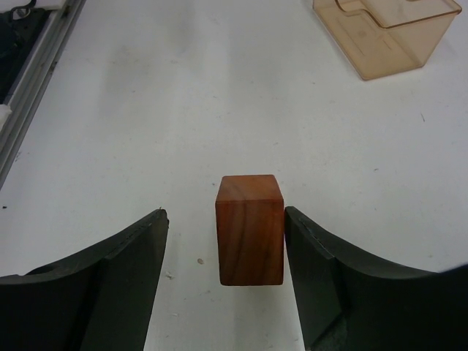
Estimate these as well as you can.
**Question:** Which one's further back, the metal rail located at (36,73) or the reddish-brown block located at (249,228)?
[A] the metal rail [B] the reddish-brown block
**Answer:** A

